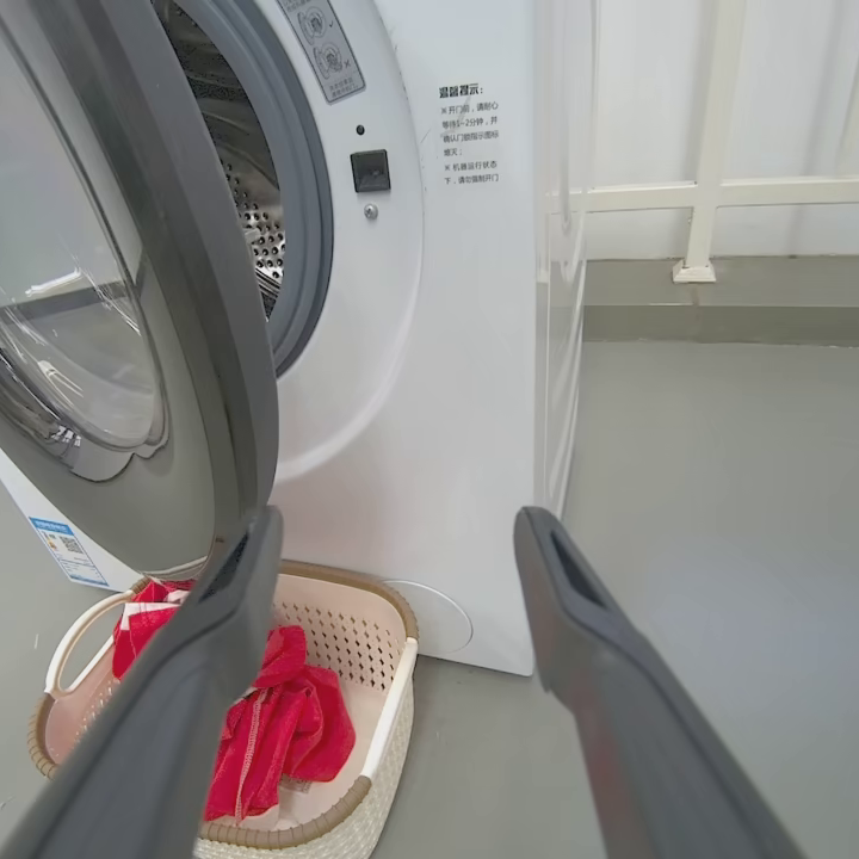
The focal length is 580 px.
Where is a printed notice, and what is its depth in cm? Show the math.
Location: (467, 105)
Edges: (439, 135), (500, 134)
Apparent size = sqrt((500 - 439)^2 + (135 - 134)^2) = 61 px
Real size ≈ 3.2 cm
Depth = focal length * real size / apparent size = 580 * 3.2 / 61 = 30.4 cm
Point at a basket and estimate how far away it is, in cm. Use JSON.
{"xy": [356, 616], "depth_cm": 56.9}
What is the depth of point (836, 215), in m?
1.190
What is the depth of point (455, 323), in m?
0.374
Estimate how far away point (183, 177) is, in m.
0.195
